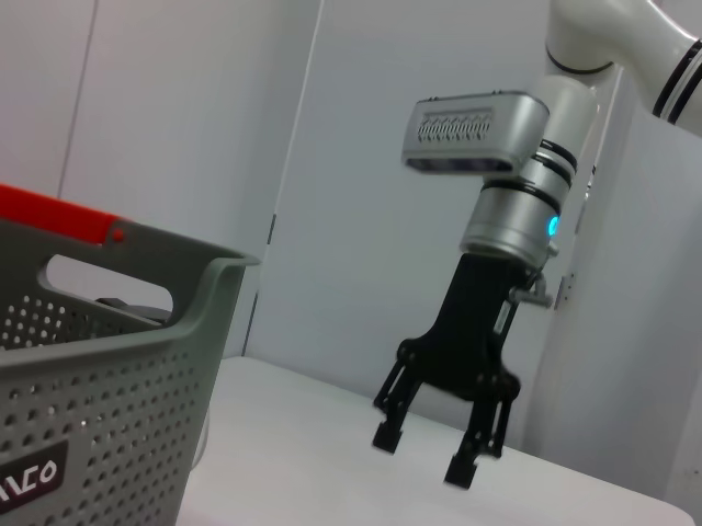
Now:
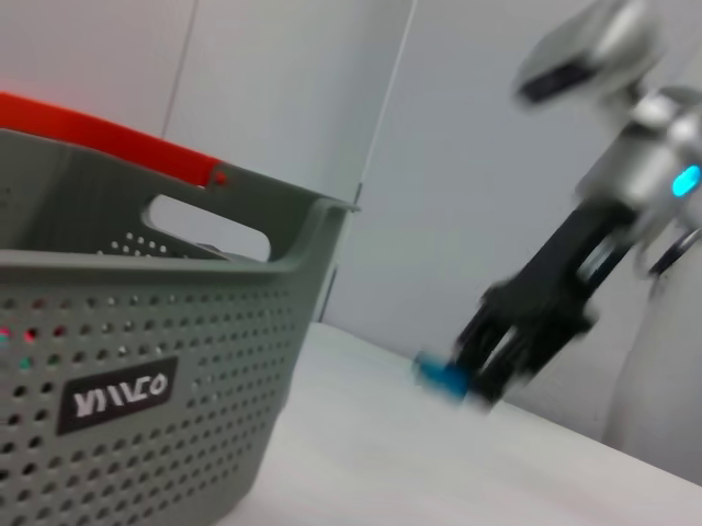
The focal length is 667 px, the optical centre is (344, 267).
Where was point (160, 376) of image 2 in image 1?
[50, 463]
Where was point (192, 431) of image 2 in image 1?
[91, 510]
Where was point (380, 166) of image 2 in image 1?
[292, 197]
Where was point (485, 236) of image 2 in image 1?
[398, 260]
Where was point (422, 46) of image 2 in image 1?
[325, 79]
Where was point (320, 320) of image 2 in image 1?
[243, 353]
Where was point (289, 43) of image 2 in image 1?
[188, 85]
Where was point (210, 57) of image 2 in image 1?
[105, 105]
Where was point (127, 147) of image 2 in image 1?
[19, 207]
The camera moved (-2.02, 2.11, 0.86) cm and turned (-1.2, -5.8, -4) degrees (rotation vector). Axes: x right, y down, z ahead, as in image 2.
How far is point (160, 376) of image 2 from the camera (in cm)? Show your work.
Match in image 1: (50, 463)
Lens distortion: small
Without the rotation = (50, 463) rotated by (1.2, 5.8, 4) degrees = (117, 423)
Shift in y = 423 - 376 = 47 px
Pixels from centre = 423 - 267 = 156 px
Depth = (focal length * move down - pixels from centre * move ahead) / shift = (667 * 2.11 - 156 * 0.86) / 47 = (1407.37 - 134.16) / 47 = 1273.21 / 47 = 27.1 cm
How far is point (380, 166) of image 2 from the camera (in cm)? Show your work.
Match in image 1: (292, 197)
Lens distortion: small
Without the rotation = (292, 197) rotated by (1.2, 5.8, 4) degrees = (365, 182)
Shift in y = 182 - 166 = 16 px
Pixels from centre = 182 - 267 = -85 px
Depth = (focal length * move down - pixels from centre * move ahead) / shift = (667 * 2.11 - (-85) * 0.86) / 16 = (1407.37 - (-73.1)) / 16 = 1480.47 / 16 = 92.5 cm
